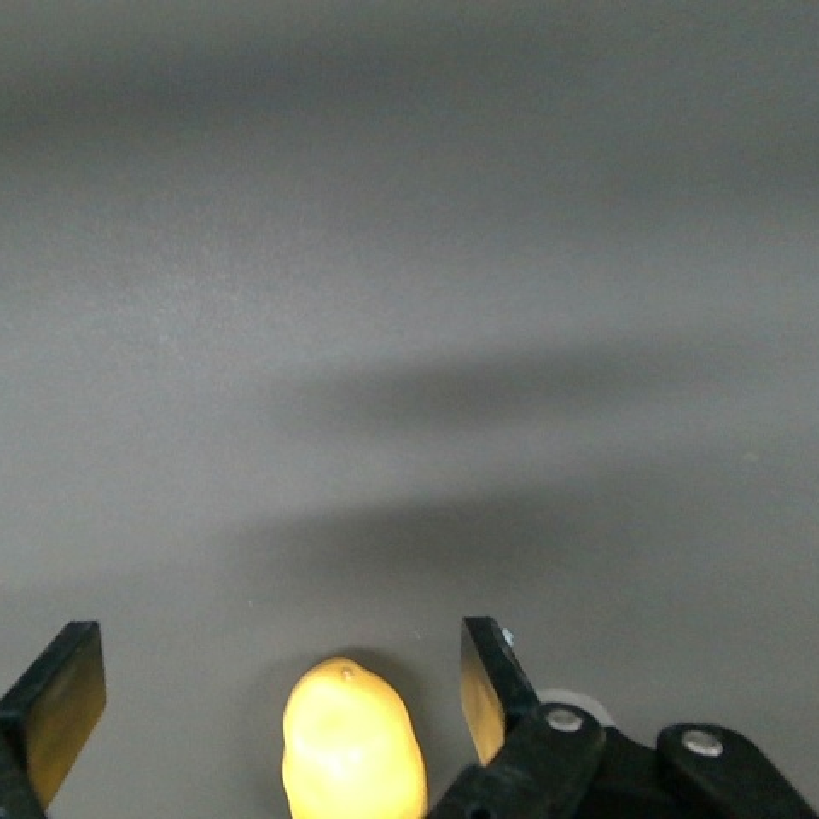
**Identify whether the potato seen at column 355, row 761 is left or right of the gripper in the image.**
right

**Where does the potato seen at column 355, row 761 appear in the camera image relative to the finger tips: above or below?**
Below

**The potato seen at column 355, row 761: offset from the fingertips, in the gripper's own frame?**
Right by 2.3 centimetres / down by 9.5 centimetres / forward by 10.8 centimetres

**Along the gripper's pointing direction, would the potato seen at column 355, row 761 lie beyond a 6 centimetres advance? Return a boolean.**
True

